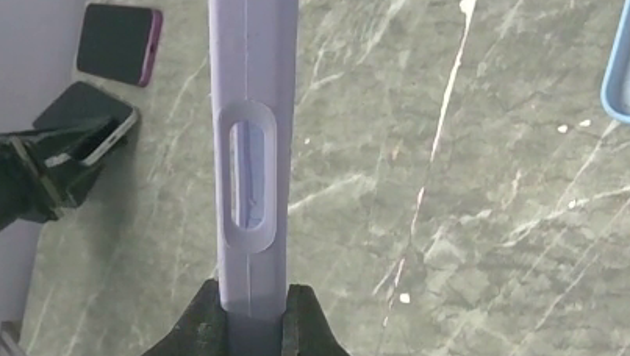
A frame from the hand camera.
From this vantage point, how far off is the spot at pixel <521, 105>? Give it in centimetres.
33.6cm.

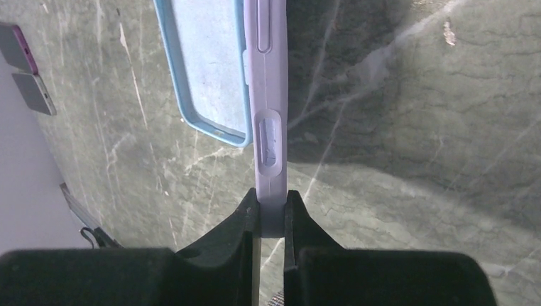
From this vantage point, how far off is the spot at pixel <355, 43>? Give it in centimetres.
13.4cm.

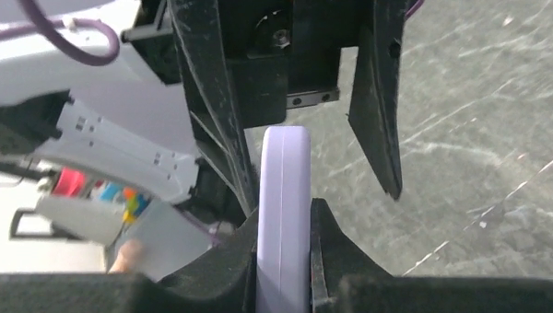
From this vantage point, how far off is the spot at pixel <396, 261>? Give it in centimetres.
46.1cm.

